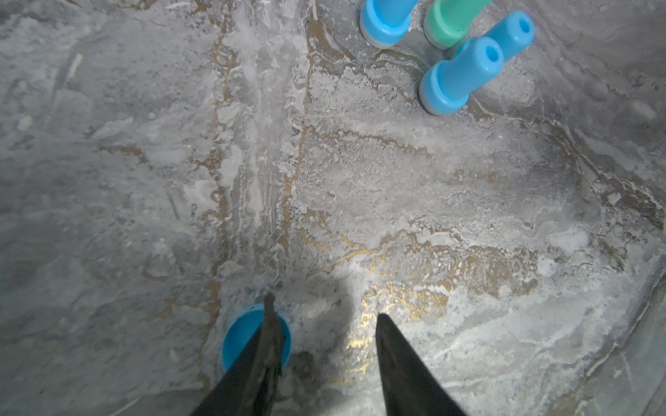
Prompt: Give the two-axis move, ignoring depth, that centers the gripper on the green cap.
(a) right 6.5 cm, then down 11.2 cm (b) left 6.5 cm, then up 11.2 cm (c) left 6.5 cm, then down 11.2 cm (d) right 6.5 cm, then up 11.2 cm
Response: d

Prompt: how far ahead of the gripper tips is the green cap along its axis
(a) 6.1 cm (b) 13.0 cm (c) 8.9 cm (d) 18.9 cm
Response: c

